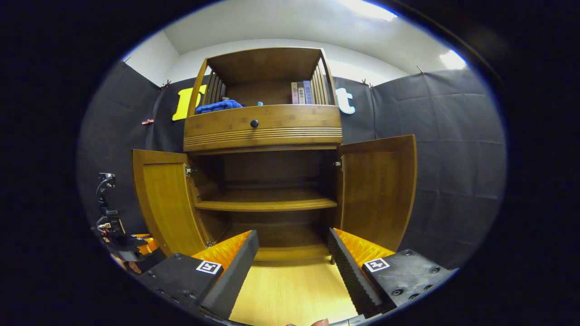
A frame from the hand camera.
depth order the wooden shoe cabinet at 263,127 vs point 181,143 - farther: point 181,143
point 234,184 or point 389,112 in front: point 234,184
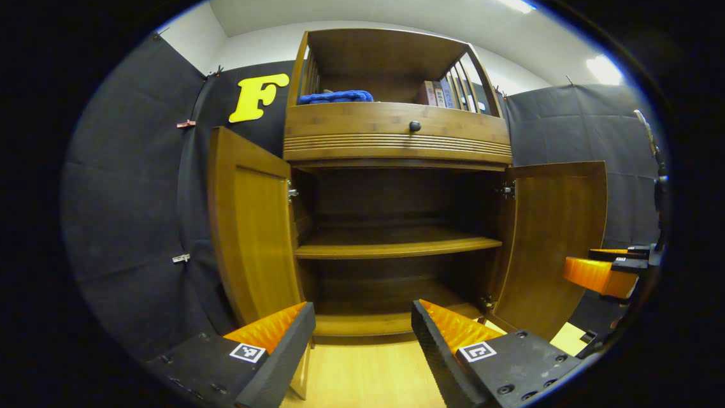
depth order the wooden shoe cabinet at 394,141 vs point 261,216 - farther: the wooden shoe cabinet at 394,141
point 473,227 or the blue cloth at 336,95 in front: the blue cloth at 336,95
